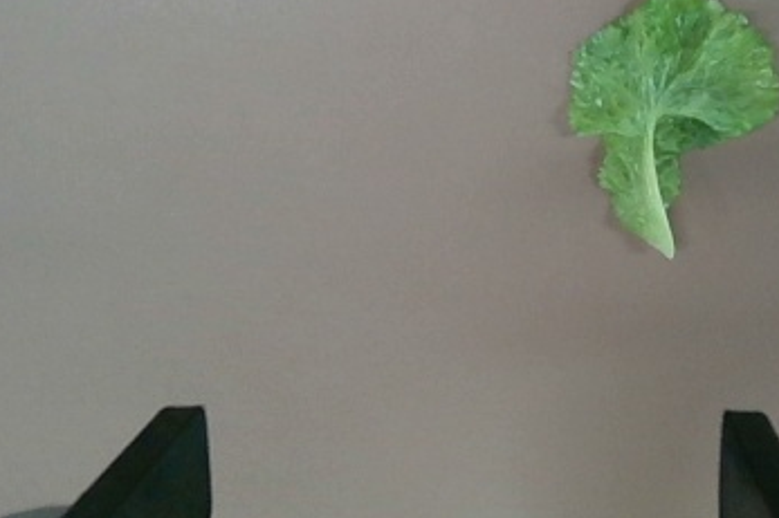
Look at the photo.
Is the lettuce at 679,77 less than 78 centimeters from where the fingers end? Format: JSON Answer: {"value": true}
